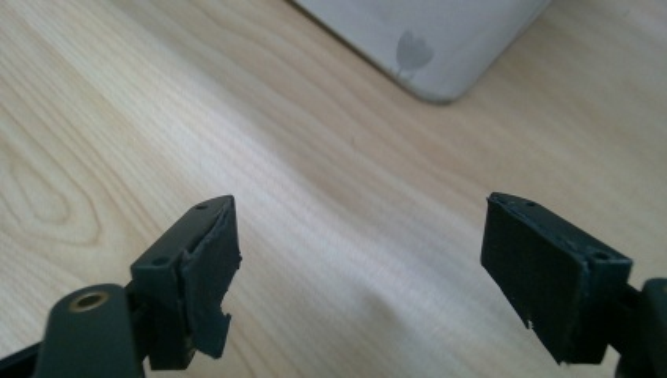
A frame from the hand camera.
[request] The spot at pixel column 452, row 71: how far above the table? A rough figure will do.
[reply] 1in
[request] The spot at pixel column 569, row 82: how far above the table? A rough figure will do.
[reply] 0in
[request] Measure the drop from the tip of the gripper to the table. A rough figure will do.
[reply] 1in
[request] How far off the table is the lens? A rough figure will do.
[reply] 5in
